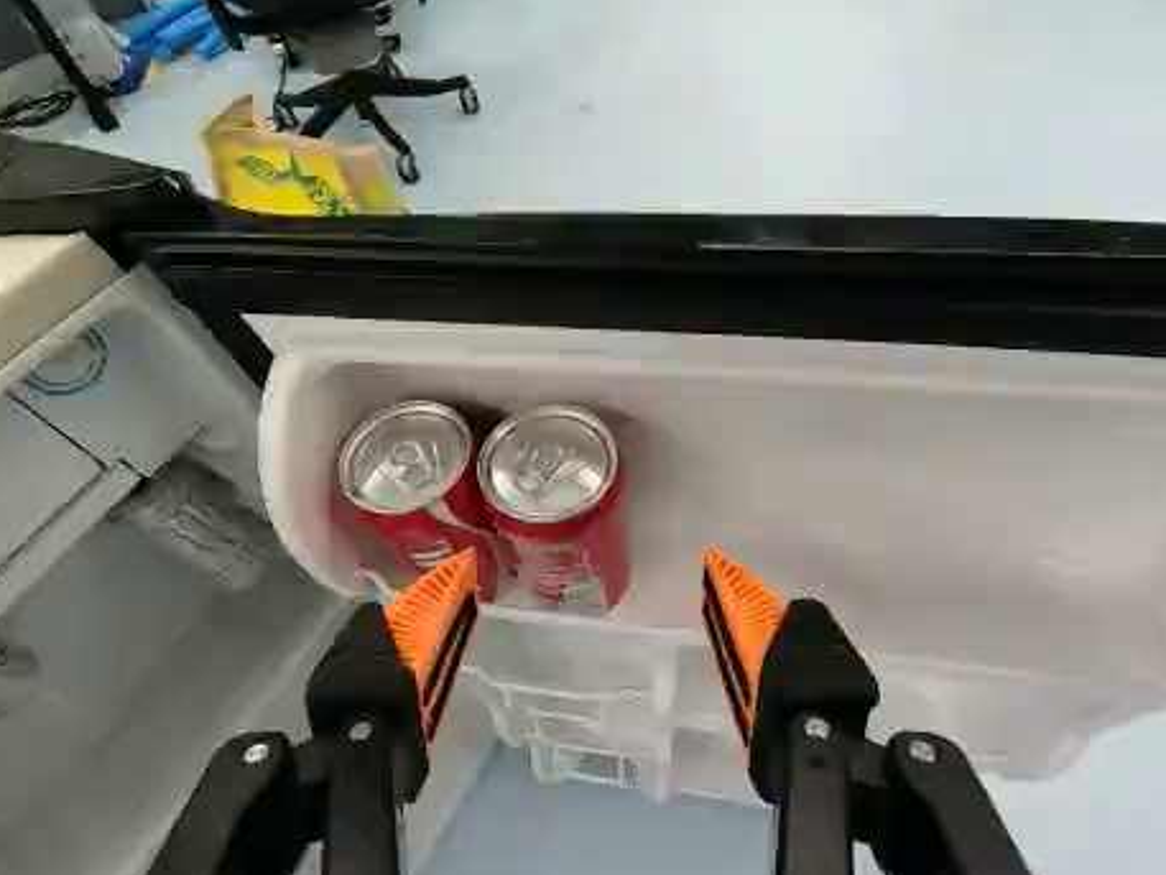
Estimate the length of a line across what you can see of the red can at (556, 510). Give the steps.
Real span ~ 4.7 cm
Endpoints: (493, 516), (618, 506)
Span in pixels = sqrt((618 - 493)**2 + (516 - 506)**2) = 125 px
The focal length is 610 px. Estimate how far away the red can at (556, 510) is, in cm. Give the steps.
Distance from the camera = focal length * real span / span in pixels = 610 * 4.7 / 125 = 22.9 cm
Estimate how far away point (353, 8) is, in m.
1.54
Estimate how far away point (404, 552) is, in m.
0.25
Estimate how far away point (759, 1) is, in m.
2.09
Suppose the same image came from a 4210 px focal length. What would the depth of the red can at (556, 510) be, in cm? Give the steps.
Distance from the camera = focal length * real span / span in pixels = 4210 * 4.7 / 125 = 158.3 cm
